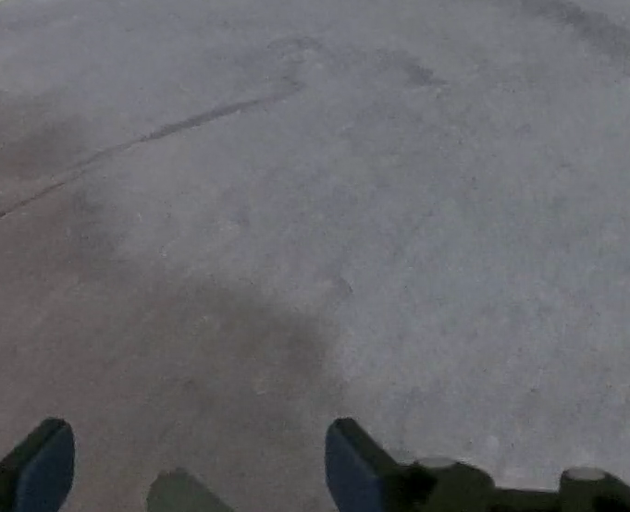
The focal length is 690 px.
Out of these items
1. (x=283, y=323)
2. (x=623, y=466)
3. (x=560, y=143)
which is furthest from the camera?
(x=560, y=143)

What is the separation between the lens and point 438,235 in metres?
0.250

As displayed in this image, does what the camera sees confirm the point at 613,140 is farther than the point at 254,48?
No

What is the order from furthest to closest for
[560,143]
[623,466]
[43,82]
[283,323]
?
1. [43,82]
2. [560,143]
3. [283,323]
4. [623,466]

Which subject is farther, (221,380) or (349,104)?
(349,104)

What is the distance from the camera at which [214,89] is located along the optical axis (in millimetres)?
306

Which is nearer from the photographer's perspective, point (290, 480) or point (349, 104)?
point (290, 480)

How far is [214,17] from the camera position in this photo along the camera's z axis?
1.136ft

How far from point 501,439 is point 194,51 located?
231 mm

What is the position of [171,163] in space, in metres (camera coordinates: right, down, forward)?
(-0.058, -0.038, 0.275)

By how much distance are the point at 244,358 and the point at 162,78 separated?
0.519 feet

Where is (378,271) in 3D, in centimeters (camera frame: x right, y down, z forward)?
(2.2, 0.5, 24.2)

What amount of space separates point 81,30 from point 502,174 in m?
0.233

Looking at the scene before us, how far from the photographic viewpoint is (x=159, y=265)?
0.804 ft

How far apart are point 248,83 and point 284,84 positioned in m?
0.017

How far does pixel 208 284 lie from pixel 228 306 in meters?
0.012

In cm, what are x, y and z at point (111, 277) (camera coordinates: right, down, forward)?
(-7.3, 0.8, 24.2)

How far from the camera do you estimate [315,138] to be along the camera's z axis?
0.280 m

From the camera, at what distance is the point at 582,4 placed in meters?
0.331

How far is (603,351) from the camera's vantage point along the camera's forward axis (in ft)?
0.733

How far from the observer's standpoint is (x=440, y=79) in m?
0.300

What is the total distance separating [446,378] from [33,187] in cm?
18.3

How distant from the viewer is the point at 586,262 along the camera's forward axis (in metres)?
0.244
